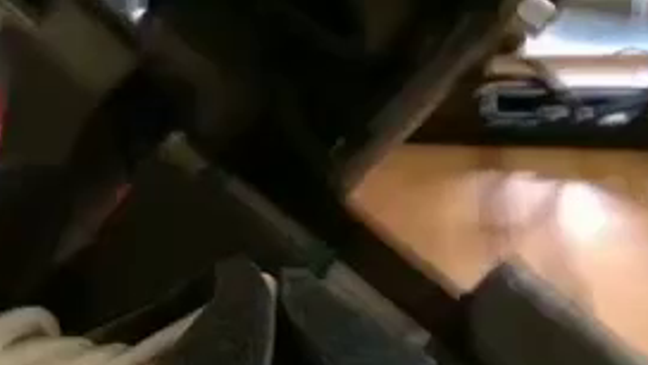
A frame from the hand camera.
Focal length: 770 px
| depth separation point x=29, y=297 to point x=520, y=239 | 16.1 inches |
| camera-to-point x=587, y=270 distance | 20.4 inches |
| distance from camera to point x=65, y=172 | 5.6 inches |
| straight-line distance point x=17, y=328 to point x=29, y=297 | 0.4 inches |
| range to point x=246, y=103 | 5.6 inches |
